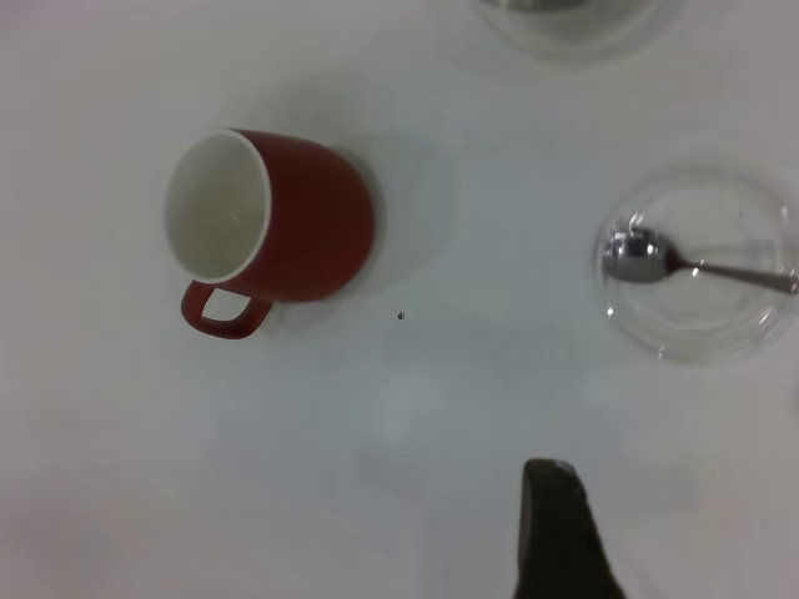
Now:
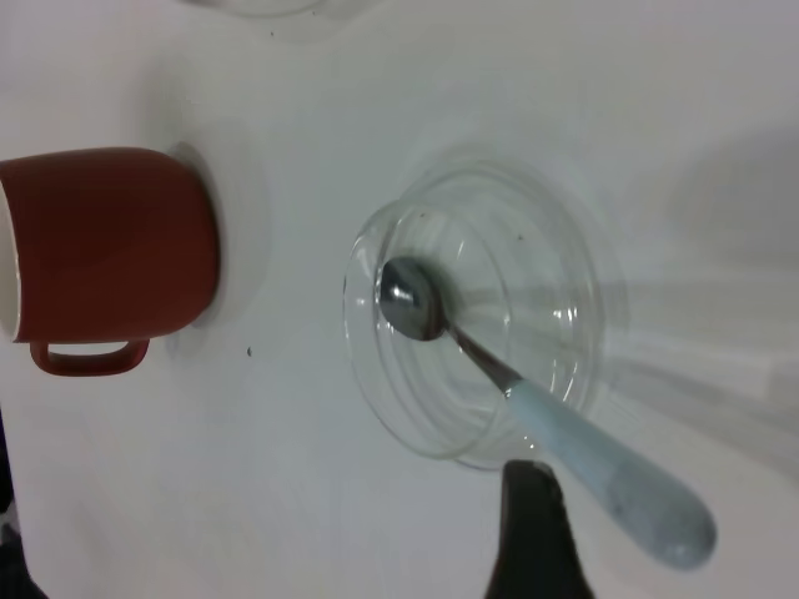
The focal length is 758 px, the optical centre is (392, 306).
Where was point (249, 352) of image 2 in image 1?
[400, 316]
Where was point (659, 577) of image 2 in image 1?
out of view
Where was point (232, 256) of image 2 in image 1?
[391, 239]
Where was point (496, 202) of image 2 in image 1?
[722, 190]
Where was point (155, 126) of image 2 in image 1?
[291, 132]
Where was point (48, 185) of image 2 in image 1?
[283, 153]
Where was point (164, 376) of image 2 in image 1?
[251, 355]
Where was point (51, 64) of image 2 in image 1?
[108, 69]
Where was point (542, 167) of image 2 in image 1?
[767, 168]
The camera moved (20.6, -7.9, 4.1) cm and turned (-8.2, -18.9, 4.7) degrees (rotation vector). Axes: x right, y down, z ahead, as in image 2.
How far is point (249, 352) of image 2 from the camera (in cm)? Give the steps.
In image 1: (400, 316)
Lens distortion: small
Without the rotation = (400, 316) rotated by (8.2, 18.9, -4.7) degrees = (658, 192)
Shift in x = 658 - 249 = 409 px
Pixels from centre = 658 - 392 = 266 px
Depth = (focal length × move right - pixels from centre × move ahead) / shift = (758 × 20.6 - 266 × 4.1) / 409 = (15614.8 - 1090.6) / 409 = 14524.2 / 409 = 35.5 cm
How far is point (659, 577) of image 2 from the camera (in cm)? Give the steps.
In image 1: out of view, so can't triangulate
Depth ≈ 18.9 cm
